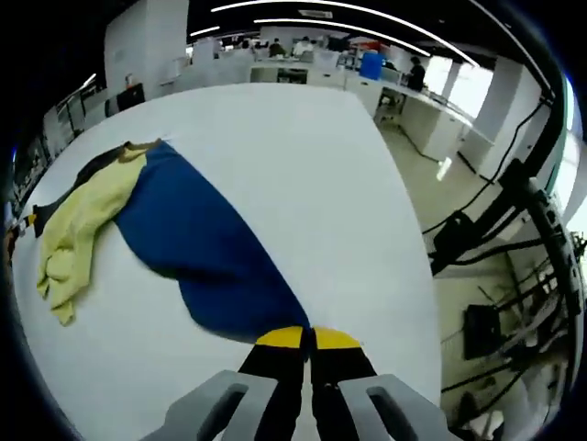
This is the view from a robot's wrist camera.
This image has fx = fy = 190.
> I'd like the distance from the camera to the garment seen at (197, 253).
0.162 m
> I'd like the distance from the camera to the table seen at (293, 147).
0.296 m
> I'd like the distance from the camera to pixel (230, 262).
0.160 m
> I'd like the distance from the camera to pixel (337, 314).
0.149 m
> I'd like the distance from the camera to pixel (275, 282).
0.152 m
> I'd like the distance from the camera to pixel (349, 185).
0.250 m
